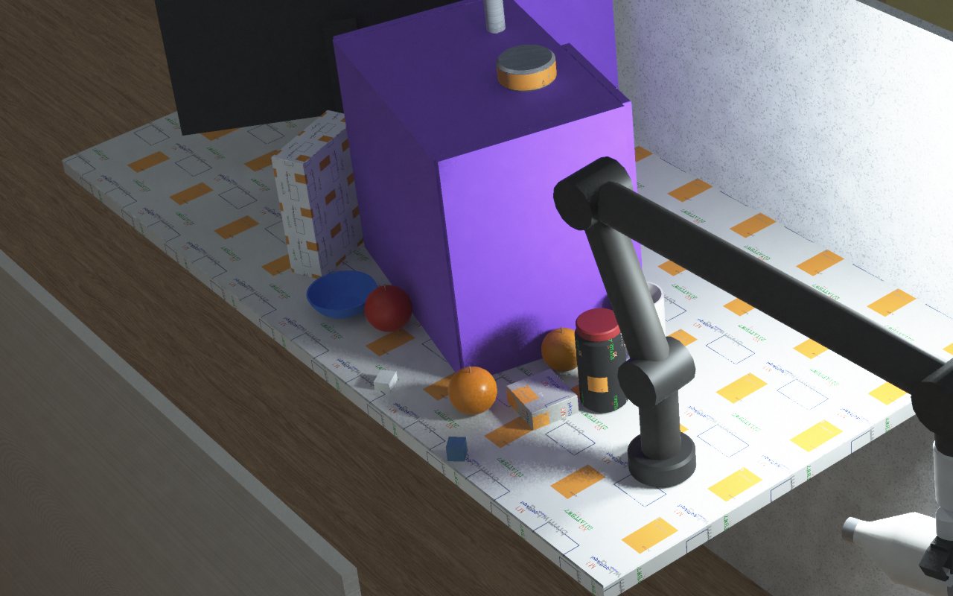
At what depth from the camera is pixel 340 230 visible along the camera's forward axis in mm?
3329

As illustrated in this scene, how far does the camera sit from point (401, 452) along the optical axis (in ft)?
13.988

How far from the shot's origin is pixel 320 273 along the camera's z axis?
3.309 m

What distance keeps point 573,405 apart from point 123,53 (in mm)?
3218

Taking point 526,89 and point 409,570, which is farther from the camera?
point 409,570

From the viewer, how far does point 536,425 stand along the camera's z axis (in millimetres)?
2945

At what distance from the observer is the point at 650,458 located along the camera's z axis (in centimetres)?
281.7

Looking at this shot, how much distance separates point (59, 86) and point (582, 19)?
270.4cm

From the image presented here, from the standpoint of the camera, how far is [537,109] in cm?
293.2

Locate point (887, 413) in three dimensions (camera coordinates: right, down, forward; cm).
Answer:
(57.0, 15.9, 290.2)

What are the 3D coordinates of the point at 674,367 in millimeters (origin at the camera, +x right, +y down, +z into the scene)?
(259, 91, 2736)

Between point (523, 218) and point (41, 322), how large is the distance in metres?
0.688

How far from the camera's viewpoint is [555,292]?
119.46 inches

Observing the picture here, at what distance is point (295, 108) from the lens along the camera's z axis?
352.2 centimetres

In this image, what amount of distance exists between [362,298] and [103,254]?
1.891m

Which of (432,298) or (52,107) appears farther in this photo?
(52,107)

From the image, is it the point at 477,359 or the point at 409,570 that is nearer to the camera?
the point at 477,359
